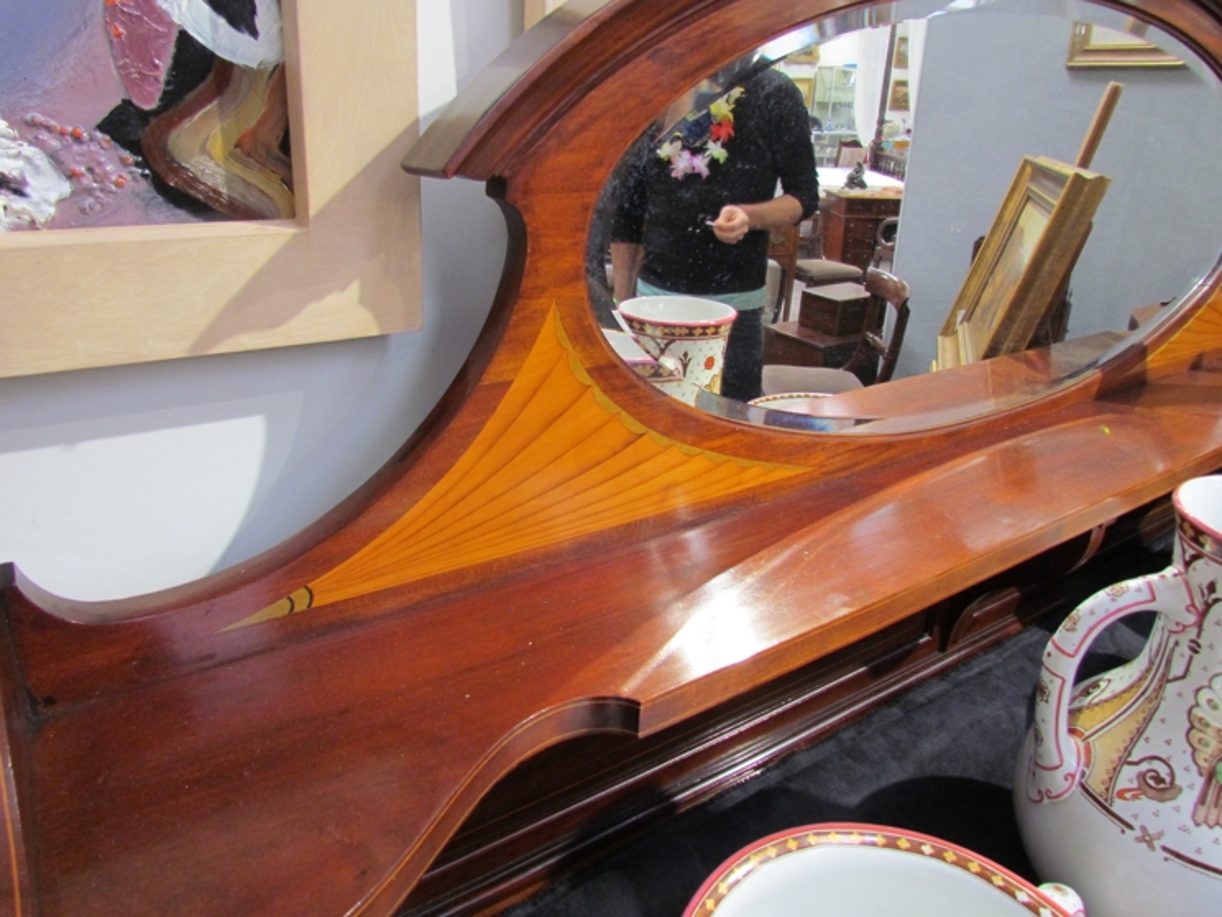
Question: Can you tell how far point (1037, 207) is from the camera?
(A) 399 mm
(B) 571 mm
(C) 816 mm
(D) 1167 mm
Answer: C

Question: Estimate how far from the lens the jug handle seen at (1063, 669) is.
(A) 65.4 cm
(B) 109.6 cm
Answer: A

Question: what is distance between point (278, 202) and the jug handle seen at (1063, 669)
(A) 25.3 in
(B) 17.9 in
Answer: B

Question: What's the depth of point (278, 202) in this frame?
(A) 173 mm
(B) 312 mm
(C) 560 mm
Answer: C

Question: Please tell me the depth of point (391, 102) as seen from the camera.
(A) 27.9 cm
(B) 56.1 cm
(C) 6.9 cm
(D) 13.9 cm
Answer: B

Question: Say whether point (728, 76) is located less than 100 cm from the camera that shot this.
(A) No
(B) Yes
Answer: B

